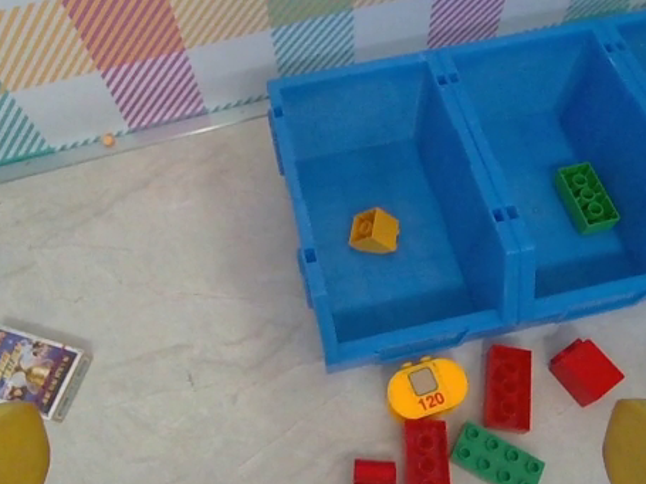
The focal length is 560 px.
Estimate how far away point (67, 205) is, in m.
0.568
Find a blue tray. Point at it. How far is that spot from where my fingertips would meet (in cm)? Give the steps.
Where the fingertips would meet: at (324, 431), depth ≈ 9.3 cm
Blue tray: at (452, 139), depth ≈ 46.6 cm
Ahead = object depth - fingertip depth = 46.6 - 9.3 = 37.3 cm
Right of the fingertips ≈ 11.0 cm
Down from the fingertips ≈ -10.3 cm
Straight-line distance = √(ahead² + right² + down²) = √(37.3² + 11.0² + (-10.3)²) = 40.2 cm
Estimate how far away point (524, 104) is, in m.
0.571
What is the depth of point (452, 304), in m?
0.498
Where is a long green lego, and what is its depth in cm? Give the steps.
Position in the image: (487, 456)
Opposite edges: (487, 482), (508, 443)
Size in the image = √((508 - 487)² + (482 - 443)²) = 44 px
Real size ≈ 3.3 cm
Depth = focal length · real size / size in the image = 560 · 3.3 / 44 = 42.0 cm
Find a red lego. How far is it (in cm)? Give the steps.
Position in the image: (428, 470)
Opposite edges: (406, 467), (448, 464)
Size in the image = √((448 - 406)² + (467 - 464)²) = 42 px
Real size ≈ 3.2 cm
Depth = focal length · real size / size in the image = 560 · 3.2 / 42 = 42.7 cm
